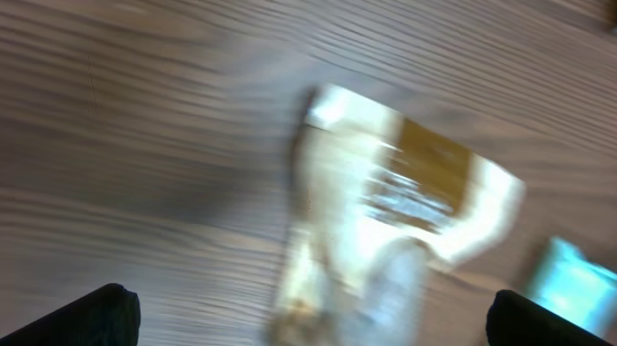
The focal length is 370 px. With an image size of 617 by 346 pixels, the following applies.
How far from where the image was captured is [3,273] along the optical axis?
0.224m

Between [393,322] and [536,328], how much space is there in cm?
18.7

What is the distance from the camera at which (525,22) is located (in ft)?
0.872

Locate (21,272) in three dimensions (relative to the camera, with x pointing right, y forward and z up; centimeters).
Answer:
(-17.7, 22.6, -6.1)

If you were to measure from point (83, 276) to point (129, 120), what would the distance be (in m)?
0.105

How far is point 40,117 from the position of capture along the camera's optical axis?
21.1 centimetres

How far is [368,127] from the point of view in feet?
0.708

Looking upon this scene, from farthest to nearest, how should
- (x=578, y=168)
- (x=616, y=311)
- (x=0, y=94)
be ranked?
(x=616, y=311), (x=578, y=168), (x=0, y=94)

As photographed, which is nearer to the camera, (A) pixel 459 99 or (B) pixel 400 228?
(B) pixel 400 228

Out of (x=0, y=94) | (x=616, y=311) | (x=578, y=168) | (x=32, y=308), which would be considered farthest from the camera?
(x=616, y=311)

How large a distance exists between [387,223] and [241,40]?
14.1cm

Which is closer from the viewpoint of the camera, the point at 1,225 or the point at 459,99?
the point at 1,225

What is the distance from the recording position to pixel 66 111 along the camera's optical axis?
21.3cm

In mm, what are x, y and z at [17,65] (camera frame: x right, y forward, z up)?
(-161, 204, 60)

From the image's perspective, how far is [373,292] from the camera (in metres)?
0.234

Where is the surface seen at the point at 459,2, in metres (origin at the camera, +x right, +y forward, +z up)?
(0.104, 0.253, 0.117)

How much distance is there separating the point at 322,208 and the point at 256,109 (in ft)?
0.251

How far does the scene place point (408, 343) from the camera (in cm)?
30.1

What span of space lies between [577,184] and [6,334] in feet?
1.411

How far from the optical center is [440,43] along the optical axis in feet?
0.837

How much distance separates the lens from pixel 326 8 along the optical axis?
0.234 metres

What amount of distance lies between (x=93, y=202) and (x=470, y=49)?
0.270m
